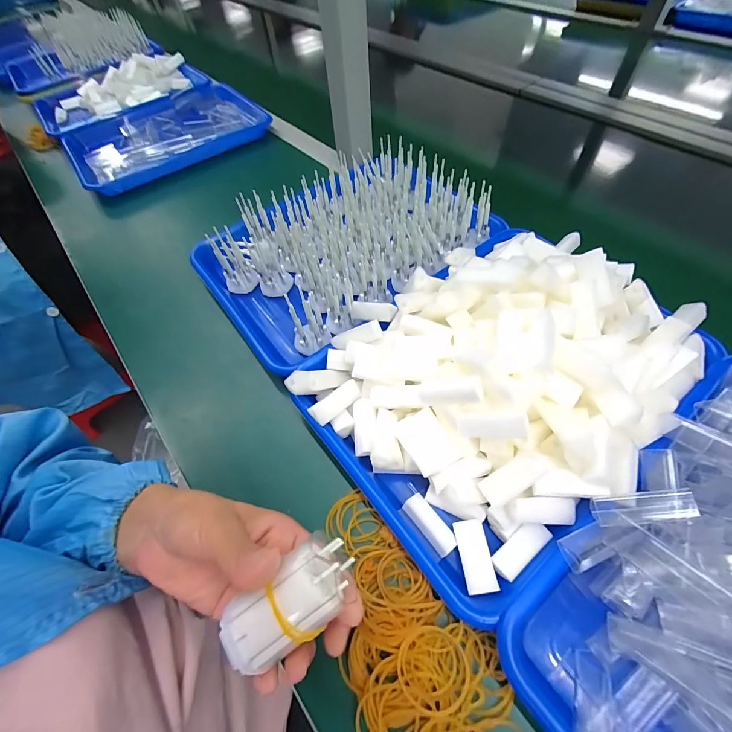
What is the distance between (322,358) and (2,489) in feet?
0.87

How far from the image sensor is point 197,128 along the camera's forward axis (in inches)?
25.61

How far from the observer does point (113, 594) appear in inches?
8.53

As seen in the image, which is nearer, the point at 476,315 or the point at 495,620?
the point at 495,620

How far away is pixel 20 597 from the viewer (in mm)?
177

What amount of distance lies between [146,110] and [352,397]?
81.6 centimetres

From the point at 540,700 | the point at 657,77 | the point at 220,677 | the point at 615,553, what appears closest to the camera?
the point at 540,700

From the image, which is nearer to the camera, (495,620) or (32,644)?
(32,644)

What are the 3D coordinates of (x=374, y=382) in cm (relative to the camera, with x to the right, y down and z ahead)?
(0.7, 1.4, 29.1)

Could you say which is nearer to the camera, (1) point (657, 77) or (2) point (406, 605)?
(2) point (406, 605)

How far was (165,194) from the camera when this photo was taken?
580 mm

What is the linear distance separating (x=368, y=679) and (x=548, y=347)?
0.25 meters

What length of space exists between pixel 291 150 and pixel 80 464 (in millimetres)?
595

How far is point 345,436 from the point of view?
0.29 metres

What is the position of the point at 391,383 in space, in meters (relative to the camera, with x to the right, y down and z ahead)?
(0.021, 0.014, 0.285)

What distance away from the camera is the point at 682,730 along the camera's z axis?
185mm

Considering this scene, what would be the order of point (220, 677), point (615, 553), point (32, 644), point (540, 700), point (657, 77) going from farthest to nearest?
point (657, 77) > point (220, 677) > point (615, 553) > point (540, 700) > point (32, 644)

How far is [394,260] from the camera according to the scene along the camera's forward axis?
1.323 feet

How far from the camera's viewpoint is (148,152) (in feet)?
2.06

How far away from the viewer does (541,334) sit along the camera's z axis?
0.810 feet

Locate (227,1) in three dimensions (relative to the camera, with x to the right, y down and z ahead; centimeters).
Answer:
(-59.8, -157.9, 148.4)

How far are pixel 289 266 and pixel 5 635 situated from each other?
371mm

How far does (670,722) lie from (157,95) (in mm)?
1123
